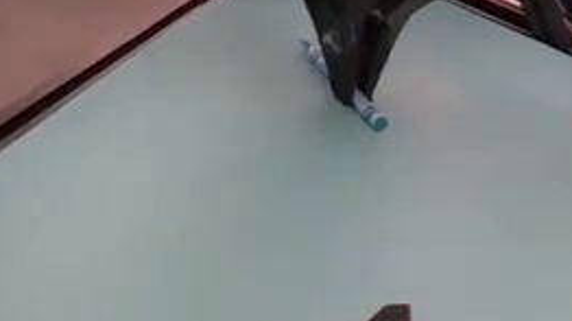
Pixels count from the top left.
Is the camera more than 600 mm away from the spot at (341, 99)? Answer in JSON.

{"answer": false}

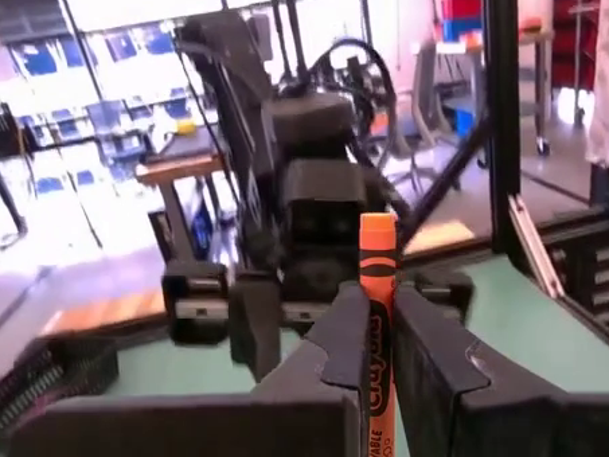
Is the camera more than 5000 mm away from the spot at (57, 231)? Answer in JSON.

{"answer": false}

